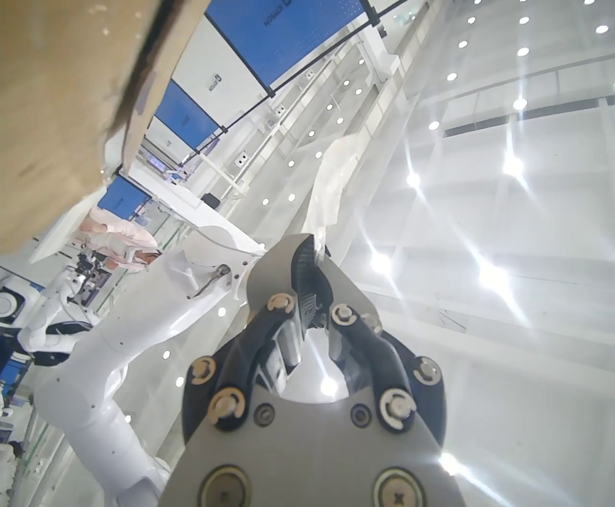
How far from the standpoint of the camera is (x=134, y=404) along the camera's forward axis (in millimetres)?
5358

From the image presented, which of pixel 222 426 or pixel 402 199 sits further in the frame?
pixel 402 199

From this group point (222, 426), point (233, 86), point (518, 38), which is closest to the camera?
point (222, 426)

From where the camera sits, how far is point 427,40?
667.7 cm

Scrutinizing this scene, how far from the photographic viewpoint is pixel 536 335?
3048 mm

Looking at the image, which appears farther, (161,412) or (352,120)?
(352,120)

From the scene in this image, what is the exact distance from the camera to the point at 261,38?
2.108 metres

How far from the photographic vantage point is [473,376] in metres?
3.339

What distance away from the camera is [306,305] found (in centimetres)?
11.3

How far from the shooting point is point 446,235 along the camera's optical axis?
451.8 cm

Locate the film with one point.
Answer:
(332, 182)

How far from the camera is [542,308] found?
10.435 feet

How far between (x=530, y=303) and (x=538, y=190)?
6.532ft

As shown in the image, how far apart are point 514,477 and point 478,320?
2086 millimetres

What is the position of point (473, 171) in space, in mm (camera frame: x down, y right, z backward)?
(-1678, 3261, -4585)

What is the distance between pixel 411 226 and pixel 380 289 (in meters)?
1.540

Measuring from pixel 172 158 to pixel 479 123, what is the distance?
6707 mm

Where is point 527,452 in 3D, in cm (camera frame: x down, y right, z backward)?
(251.7, 267.7, -251.7)
